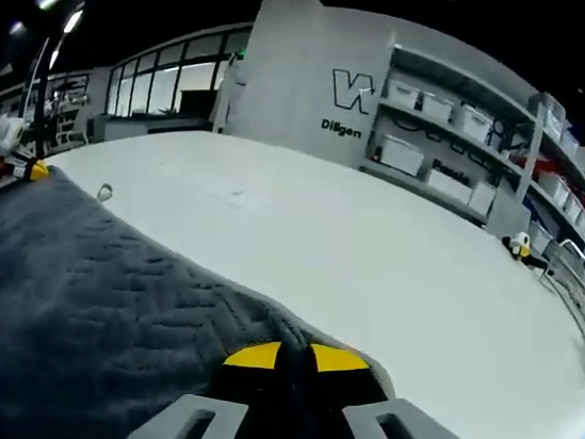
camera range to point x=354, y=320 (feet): 0.5
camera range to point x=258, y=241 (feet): 0.7
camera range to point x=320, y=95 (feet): 7.4
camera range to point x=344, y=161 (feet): 8.0
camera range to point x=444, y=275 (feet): 0.8
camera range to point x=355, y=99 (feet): 7.1
